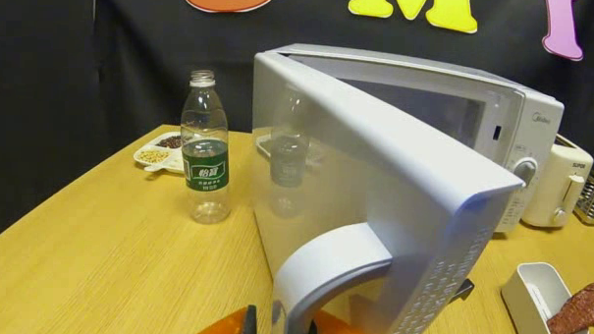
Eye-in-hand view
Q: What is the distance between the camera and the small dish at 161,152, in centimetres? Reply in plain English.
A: In this image, the depth of the small dish at 161,152 is roughly 57.5 cm.
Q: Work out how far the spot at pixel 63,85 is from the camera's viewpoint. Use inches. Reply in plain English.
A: Measured from the camera, the spot at pixel 63,85 is 24.8 in away.
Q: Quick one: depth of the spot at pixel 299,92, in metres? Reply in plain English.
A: From where the picture was taken, the spot at pixel 299,92 is about 0.191 m away.
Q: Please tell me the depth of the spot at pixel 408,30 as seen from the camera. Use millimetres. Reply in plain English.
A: From where the picture was taken, the spot at pixel 408,30 is about 696 mm away.
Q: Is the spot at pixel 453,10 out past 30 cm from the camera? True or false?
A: true
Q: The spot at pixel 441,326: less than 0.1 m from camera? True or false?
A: false
